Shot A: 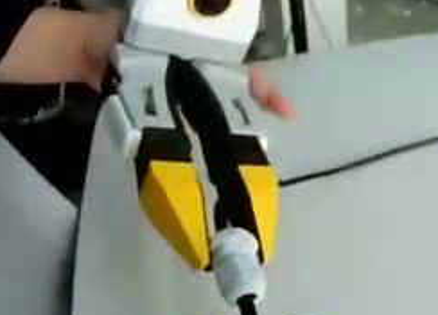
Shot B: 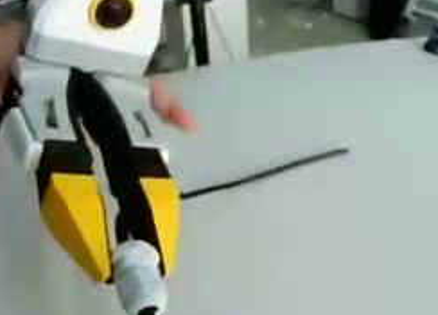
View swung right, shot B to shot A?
no
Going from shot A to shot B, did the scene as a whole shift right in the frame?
no
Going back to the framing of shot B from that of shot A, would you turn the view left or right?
right
